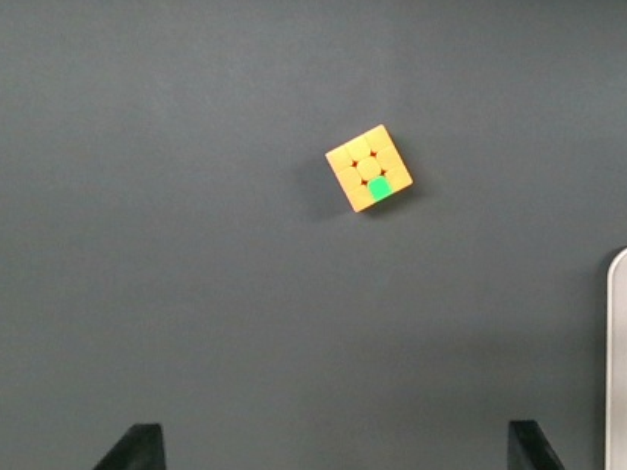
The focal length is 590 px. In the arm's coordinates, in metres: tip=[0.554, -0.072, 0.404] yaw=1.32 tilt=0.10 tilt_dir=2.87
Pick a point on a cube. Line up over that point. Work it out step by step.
Cube: pixel (369, 170)
Where the gripper would land: (359, 262)
Gap right in the image ≈ 0.011 m
Gap up in the image ≈ 0.084 m
Image right, in the arm's axes = (cos(yaw), sin(yaw)) = (cos(1.32), sin(1.32)) = (0.248, 0.969)
Image up, in the arm's axes = (-sin(yaw), cos(yaw)) = (-0.969, 0.248)
Move = gap right × image right + gap up × image up = 0.011 × (0.248, 0.969) + 0.084 × (-0.969, 0.248) = (-0.079, 0.031) m
Goal = tip + move = (0.554, -0.072) + (-0.079, 0.031) = (0.475, -0.041) m
Distance to move = √((-0.079)² + 0.031²) = 0.085 m
Already lined up (within 0.02 m)? 0.085 ≥ 0.02, so no
